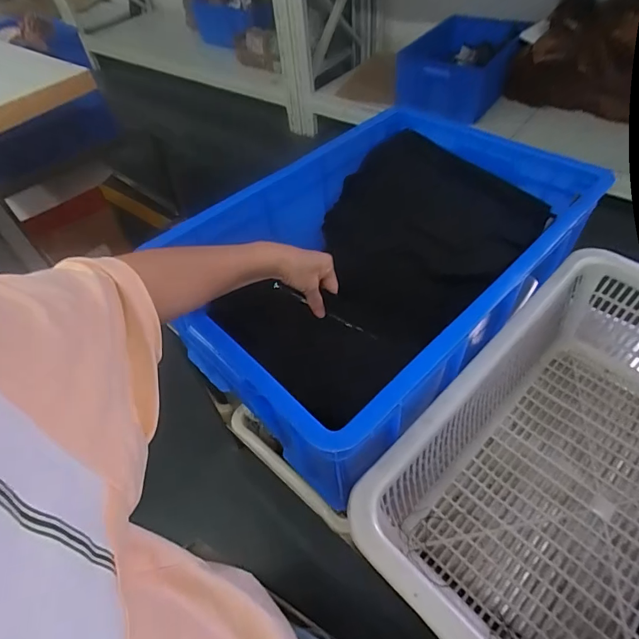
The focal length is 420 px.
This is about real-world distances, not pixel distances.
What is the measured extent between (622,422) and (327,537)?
2.096ft

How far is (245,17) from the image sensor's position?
7.136 feet

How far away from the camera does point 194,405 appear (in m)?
0.978

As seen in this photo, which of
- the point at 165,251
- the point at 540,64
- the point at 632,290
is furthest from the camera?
the point at 540,64

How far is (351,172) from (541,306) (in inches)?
14.65

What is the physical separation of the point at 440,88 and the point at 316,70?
1086 millimetres

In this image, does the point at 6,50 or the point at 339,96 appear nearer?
the point at 6,50

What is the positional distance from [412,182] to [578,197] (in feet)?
0.804

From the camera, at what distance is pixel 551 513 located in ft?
1.521

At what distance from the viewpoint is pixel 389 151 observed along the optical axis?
0.677m

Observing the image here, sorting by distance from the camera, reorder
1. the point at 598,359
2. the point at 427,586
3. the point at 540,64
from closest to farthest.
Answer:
1. the point at 427,586
2. the point at 598,359
3. the point at 540,64

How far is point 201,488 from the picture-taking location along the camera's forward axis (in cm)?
96.4

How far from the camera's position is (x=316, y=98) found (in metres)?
2.006

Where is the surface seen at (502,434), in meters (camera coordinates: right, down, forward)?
(0.229, 0.144, 0.521)

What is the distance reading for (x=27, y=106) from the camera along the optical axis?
727 mm

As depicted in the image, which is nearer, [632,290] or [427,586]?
[427,586]

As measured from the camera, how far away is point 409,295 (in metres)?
0.556

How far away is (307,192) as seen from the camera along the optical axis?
2.098 ft

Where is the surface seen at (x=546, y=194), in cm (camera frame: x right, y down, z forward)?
(32.9, -18.2, 60.5)

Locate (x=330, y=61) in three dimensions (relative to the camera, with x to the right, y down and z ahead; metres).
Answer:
(0.065, -1.540, 2.483)

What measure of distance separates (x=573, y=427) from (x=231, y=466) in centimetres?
72.7

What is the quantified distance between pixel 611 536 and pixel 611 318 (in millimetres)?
264

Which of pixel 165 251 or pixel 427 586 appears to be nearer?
pixel 427 586
